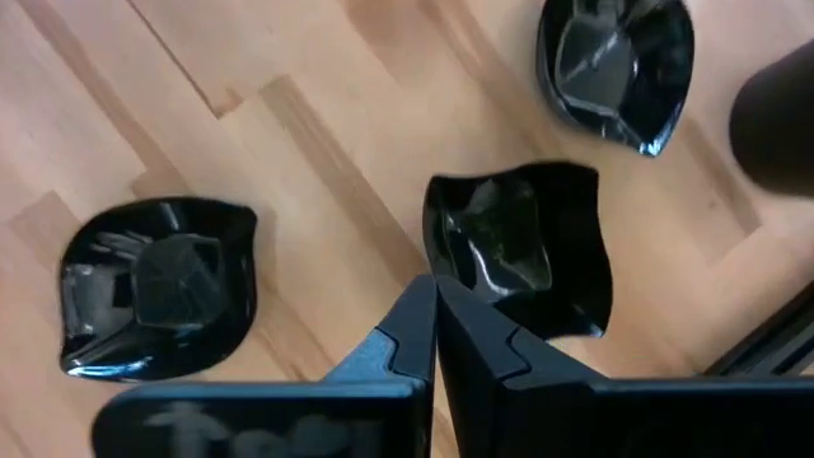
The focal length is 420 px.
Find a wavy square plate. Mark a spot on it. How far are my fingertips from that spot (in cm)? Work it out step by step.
Where the fingertips would meet: at (445, 297), depth ≈ 10.9 cm
Wavy square plate: at (522, 248), depth ≈ 22.8 cm
Ahead = object depth - fingertip depth = 22.8 - 10.9 = 11.9 cm
Right of the fingertips ≈ 5.4 cm
Down from the fingertips ≈ -0.6 cm
Straight-line distance = √(ahead² + right² + down²) = √(11.9² + 5.4² + (-0.6)²) = 13.1 cm
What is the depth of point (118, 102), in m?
0.210
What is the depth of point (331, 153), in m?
0.220
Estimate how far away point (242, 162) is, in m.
0.216
